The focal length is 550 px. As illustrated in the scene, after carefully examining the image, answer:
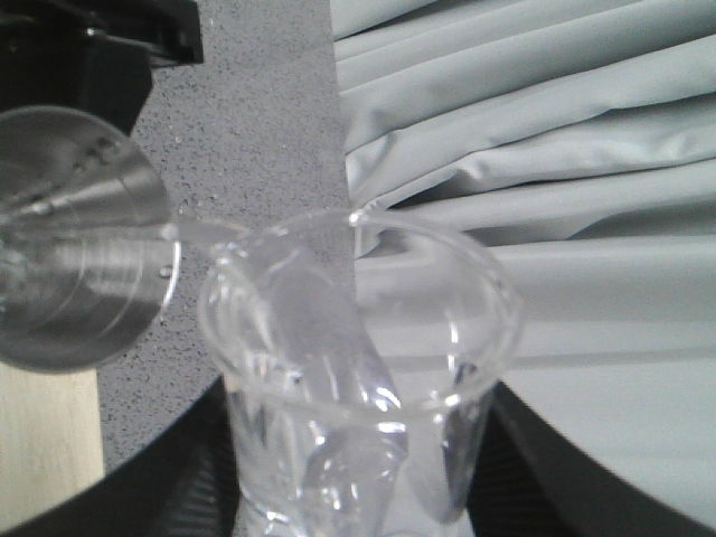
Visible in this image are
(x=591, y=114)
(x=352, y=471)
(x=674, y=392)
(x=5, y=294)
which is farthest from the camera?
(x=674, y=392)

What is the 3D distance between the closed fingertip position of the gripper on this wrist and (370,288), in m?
0.03

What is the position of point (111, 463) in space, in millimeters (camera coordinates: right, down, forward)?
(-130, 107, 287)

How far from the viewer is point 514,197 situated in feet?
1.58

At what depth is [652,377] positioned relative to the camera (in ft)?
1.62

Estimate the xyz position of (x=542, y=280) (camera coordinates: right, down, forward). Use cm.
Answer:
(15.9, 2.1, 48.6)

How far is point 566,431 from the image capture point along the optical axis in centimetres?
50.5

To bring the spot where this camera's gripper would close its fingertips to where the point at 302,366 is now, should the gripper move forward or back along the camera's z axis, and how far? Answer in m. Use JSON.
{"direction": "back", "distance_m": 0.022}

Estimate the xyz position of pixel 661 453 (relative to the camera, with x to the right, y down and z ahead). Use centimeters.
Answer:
(24.9, 16.4, 45.9)

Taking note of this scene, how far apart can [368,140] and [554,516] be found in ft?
1.73

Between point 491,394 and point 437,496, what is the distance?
28 mm

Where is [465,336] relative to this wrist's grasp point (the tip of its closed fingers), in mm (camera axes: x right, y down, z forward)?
(22, -14, 4)

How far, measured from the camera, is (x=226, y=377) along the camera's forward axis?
4.12 inches

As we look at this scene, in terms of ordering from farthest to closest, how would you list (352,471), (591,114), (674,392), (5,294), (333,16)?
(333,16), (674,392), (591,114), (5,294), (352,471)

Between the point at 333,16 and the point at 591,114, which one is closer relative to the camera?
the point at 591,114

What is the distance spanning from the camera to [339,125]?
1.827 feet

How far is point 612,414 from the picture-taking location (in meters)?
0.49

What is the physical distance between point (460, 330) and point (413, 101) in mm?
443

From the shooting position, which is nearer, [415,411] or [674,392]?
[415,411]

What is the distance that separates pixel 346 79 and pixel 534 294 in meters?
0.28

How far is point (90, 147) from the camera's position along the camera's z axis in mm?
111

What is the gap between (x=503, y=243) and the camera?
0.50 meters

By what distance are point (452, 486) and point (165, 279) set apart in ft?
0.22

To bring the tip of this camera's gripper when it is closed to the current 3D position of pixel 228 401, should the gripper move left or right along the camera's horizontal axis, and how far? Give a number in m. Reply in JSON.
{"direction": "left", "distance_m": 0.024}

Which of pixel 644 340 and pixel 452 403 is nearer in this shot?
pixel 452 403

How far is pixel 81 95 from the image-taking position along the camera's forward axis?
11.3cm

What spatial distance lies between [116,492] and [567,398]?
1.661ft
